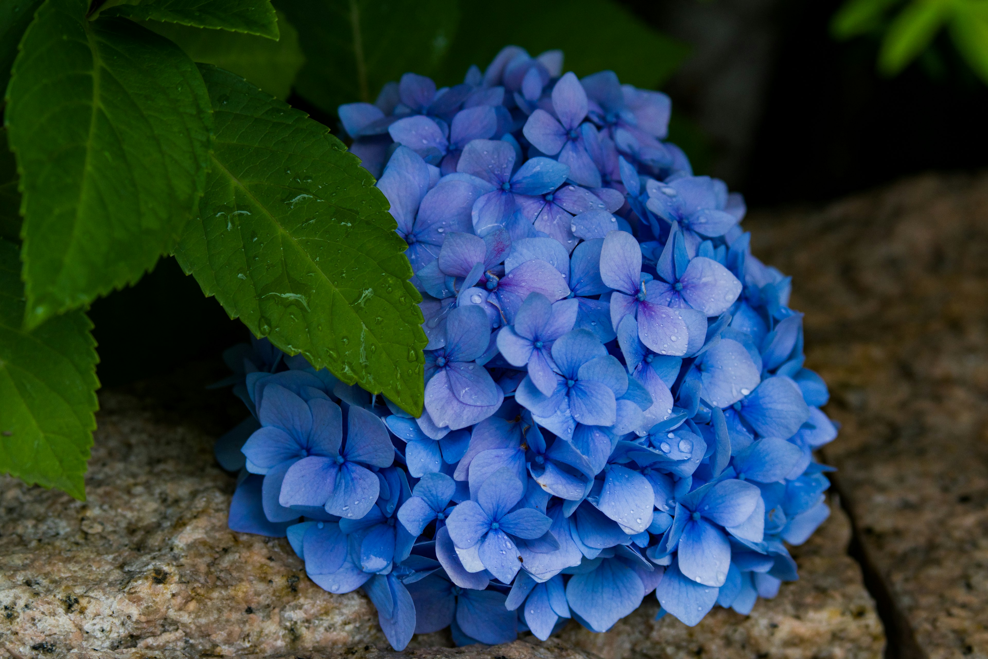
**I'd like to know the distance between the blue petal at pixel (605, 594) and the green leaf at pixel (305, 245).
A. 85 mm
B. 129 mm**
B.

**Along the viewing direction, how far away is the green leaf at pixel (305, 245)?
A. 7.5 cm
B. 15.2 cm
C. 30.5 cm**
C.

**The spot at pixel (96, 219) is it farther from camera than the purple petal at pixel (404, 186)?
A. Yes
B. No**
B.

